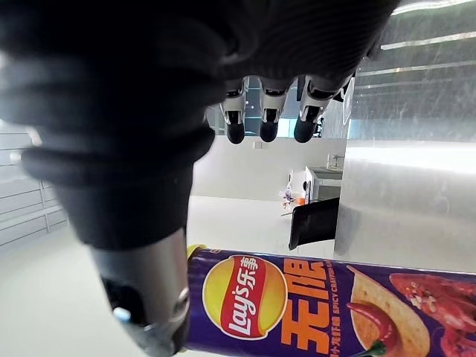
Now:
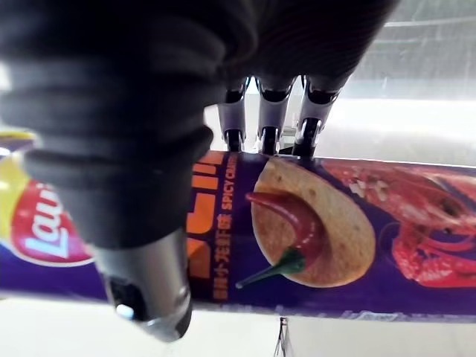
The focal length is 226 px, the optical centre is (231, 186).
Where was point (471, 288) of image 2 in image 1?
out of view
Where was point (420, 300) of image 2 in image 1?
out of view
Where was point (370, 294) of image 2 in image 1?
out of view
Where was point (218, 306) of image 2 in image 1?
out of view
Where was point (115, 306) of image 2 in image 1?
on the gripper
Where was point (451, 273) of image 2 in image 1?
out of view
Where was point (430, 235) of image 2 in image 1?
moved
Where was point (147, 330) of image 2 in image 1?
on the gripper
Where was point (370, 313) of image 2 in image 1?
out of view
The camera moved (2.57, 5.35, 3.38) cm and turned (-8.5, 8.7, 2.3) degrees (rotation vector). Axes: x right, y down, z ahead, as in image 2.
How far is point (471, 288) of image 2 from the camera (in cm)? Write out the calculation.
Same point in image 1: out of view, so can't triangulate
Depth ≈ 8.7 cm
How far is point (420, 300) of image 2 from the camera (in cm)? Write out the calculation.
Same point in image 1: out of view, so can't triangulate
Depth ≈ 8.7 cm
